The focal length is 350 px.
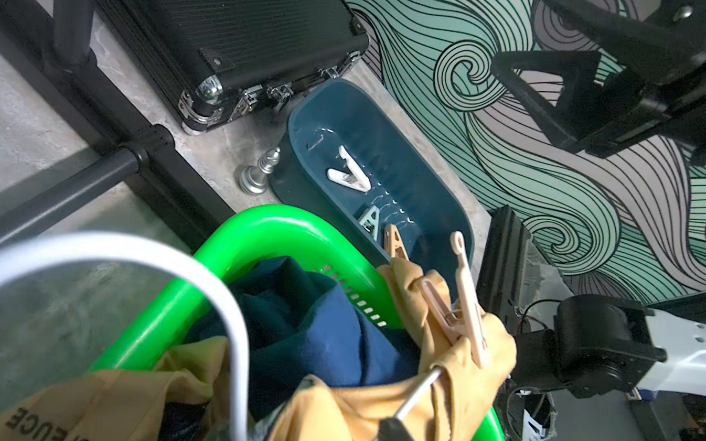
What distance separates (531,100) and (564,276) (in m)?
0.58

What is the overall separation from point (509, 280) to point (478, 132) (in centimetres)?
24.7

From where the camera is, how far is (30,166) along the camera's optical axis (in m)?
0.22

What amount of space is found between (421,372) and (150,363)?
5.52 inches

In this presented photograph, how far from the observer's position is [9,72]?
9.28 inches

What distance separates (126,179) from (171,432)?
0.17 m

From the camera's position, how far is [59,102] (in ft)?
0.80

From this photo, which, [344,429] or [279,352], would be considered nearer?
[344,429]

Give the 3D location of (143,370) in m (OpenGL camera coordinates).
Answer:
(-0.095, -0.064, -0.147)

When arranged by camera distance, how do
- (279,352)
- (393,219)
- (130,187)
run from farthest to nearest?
(393,219)
(130,187)
(279,352)

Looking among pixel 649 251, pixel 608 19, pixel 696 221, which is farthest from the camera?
pixel 649 251

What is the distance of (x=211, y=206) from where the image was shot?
0.26m

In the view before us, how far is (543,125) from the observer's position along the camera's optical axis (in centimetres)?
28.1

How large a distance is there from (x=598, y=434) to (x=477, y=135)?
0.48 metres

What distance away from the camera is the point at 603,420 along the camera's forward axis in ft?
2.00

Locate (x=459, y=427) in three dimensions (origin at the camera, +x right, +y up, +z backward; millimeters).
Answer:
(57, -107, -201)

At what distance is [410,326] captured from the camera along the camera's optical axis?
234 mm

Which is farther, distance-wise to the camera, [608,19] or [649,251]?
[649,251]

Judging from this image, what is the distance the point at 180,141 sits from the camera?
12.24 inches

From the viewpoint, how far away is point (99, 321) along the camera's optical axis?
0.22m

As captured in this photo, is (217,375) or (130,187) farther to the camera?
(130,187)

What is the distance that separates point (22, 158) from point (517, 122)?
65.9 cm

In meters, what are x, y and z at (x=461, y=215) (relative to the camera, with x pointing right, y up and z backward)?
(0.127, 0.005, -0.450)
